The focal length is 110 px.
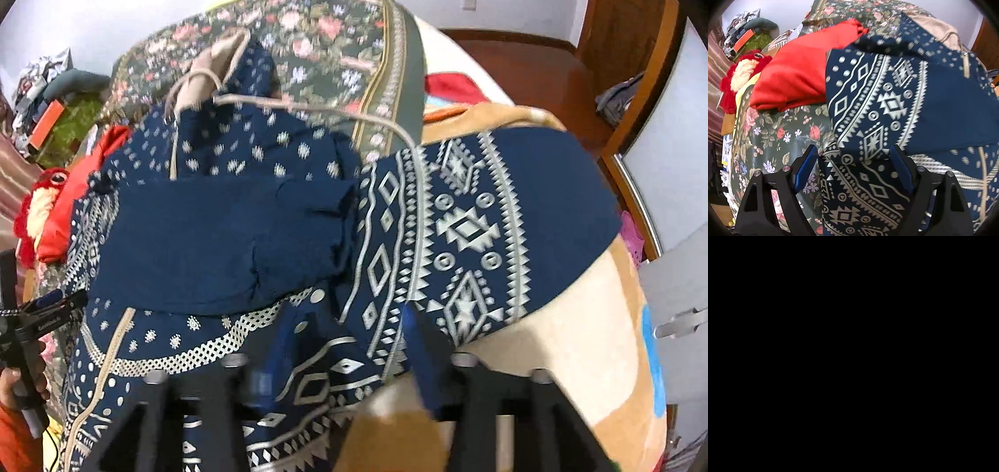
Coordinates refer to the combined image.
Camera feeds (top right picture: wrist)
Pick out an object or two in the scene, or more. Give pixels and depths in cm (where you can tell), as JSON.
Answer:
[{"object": "red plush toy", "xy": [742, 72]}, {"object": "folded red garment", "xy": [802, 72], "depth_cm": 14.0}, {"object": "floral bedspread", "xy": [781, 131], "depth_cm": 15.3}, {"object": "navy patterned garment", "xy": [899, 101], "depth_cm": 13.4}]

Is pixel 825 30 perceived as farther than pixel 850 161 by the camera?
Yes

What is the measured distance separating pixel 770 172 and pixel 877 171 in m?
0.155

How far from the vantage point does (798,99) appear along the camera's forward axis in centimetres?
16.6

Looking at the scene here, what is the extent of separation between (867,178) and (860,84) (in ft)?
0.388

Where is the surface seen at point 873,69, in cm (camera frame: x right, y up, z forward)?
(2.8, 6.8, 14.7)

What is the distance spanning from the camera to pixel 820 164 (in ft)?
0.429

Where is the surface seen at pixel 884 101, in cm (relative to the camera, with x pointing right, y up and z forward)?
(3.9, 2.0, 13.6)

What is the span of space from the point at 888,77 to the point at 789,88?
0.484 ft

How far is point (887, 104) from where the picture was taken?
135 mm

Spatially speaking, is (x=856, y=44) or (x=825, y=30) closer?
(x=856, y=44)

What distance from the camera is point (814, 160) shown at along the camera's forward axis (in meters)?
0.098

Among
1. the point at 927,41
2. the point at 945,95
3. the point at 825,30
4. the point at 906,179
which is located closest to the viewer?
the point at 906,179

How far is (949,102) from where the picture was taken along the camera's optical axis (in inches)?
4.75

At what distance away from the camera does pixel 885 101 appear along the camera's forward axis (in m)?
0.136

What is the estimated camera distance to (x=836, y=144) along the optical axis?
0.123 metres

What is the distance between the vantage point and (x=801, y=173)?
0.071 m

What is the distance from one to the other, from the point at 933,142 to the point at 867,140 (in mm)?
82
